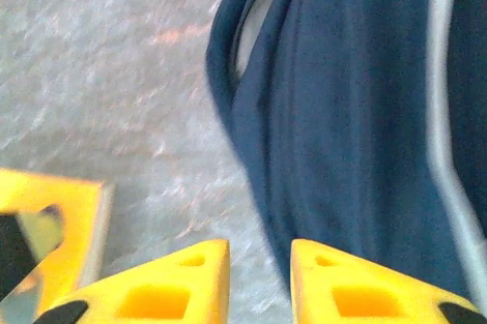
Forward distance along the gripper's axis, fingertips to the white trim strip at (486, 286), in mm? About 43 mm.
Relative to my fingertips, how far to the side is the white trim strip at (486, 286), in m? Right by 0.089 m.
